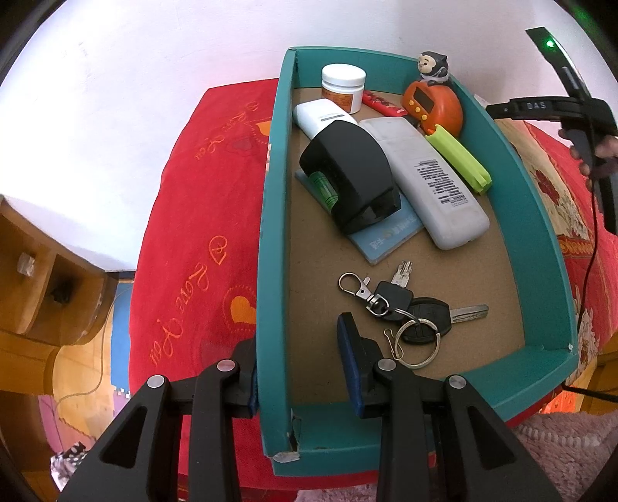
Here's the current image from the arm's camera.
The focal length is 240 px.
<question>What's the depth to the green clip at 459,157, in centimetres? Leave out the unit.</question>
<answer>15.7</answer>
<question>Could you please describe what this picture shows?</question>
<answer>The picture looks down into a teal-sided box on a red patterned cloth, with keys, a white-lidded jar, an orange device and other small items inside, and black gripper fingers in the foreground.</answer>
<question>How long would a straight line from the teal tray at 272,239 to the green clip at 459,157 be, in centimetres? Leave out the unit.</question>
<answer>16.9</answer>
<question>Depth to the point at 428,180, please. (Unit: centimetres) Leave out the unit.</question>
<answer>15.2</answer>
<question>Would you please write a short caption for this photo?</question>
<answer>A teal-sided box holding keys and assorted small items sits on a red cloth beneath a robotic gripper.</answer>
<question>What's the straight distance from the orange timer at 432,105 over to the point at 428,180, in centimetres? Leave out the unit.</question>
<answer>9.6</answer>
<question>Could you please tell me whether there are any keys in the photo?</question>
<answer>Yes, there are keys in the photo.</answer>
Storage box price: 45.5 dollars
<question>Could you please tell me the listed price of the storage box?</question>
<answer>The listed price of the storage box is 45.5 dollars.</answer>
